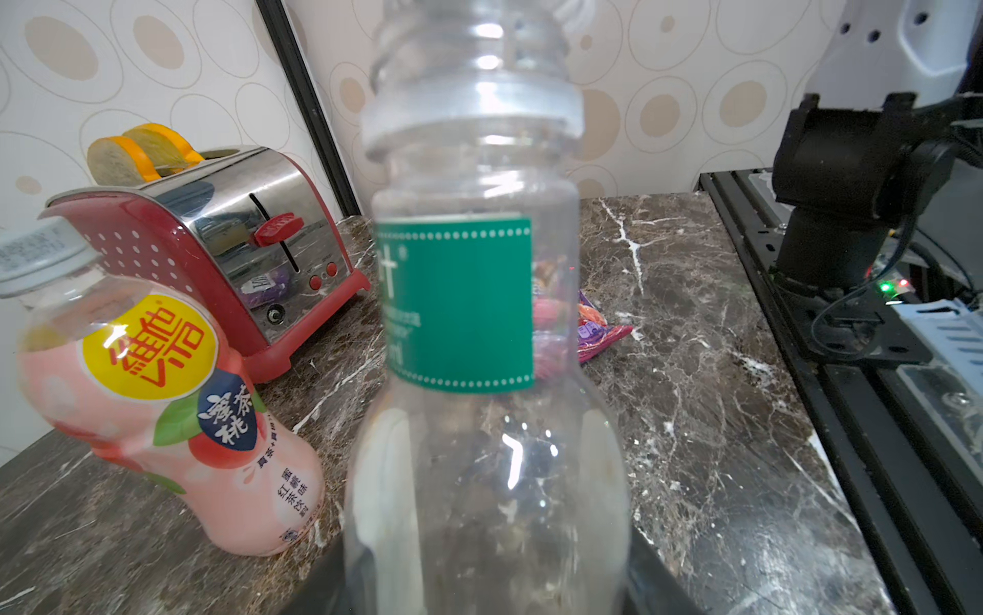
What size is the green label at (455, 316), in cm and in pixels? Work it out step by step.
Actual size ~ 2.8 cm
Endpoints: (453, 217), (457, 392)
Size in the image = sqrt((457 - 453)**2 + (392 - 217)**2) = 175 px
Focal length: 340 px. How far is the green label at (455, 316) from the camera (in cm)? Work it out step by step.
Distance from the camera = focal length * actual size / size in the image = 340 * 2.8 / 175 = 5.4 cm
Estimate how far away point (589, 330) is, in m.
0.300
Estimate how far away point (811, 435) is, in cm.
22.6
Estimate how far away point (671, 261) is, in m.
0.406
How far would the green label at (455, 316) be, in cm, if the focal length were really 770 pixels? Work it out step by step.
Distance from the camera = focal length * actual size / size in the image = 770 * 2.8 / 175 = 12.3 cm
